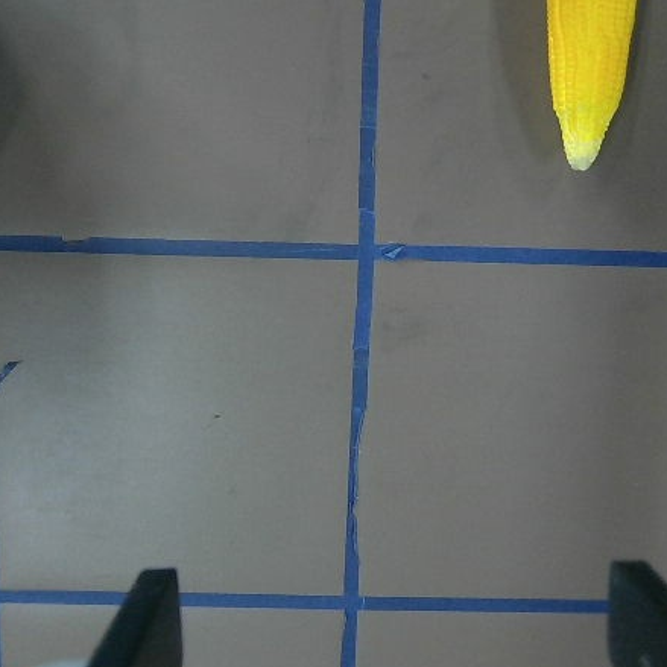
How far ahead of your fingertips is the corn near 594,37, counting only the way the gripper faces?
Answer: That'd be 24.5 centimetres.
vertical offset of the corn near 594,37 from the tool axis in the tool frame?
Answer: It's 19.6 centimetres up.
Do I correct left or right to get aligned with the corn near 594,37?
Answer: Right.
